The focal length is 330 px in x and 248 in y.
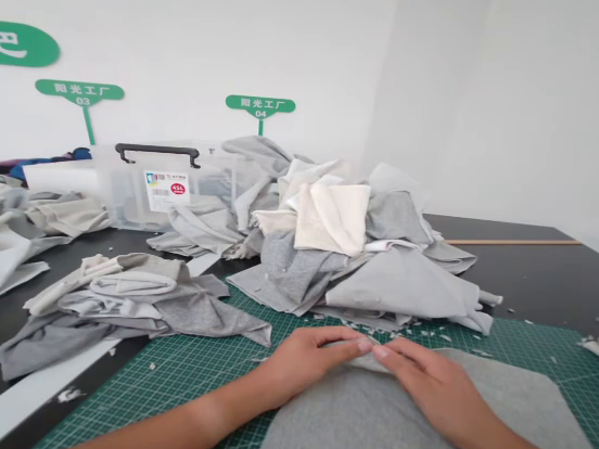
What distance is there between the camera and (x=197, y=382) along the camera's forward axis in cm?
37.1

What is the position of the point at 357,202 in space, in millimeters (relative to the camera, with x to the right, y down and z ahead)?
(100, -49, 578)

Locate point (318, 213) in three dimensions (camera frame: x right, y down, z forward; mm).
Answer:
(33, -25, 574)

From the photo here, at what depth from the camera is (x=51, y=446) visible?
28.5cm

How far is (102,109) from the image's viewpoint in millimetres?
1546

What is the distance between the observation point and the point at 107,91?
4.944 ft

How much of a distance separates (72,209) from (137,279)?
21.74 inches

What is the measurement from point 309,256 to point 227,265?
29.5cm

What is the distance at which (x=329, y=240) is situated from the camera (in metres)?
0.516

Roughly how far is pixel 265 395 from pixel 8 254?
608 millimetres

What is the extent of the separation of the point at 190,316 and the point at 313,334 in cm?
18.8

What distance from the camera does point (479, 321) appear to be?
0.505 meters

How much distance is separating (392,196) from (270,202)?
0.831 feet

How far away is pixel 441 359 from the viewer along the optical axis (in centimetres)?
33.6

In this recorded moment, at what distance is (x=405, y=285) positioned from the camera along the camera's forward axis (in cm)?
49.3

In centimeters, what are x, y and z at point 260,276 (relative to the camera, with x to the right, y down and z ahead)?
(-7.0, 12.9, 60.7)

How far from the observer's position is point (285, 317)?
1.663 ft
